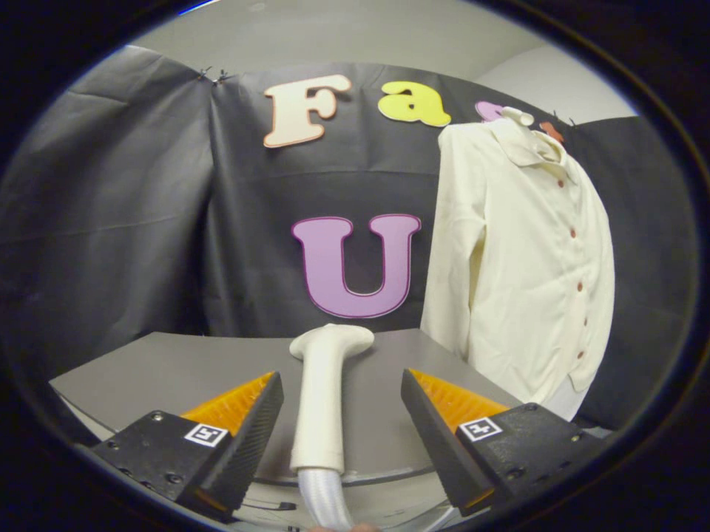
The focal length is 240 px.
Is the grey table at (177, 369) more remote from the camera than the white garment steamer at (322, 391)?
Yes

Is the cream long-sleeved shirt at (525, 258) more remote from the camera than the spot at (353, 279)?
No

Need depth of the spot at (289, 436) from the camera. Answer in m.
Somewhere near 0.14 metres.

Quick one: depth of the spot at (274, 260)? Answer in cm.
I'd say 61 centimetres.

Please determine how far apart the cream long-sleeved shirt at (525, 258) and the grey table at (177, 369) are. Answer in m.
Straight line: 0.49 metres.

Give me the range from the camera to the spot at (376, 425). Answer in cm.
Around 16 centimetres.

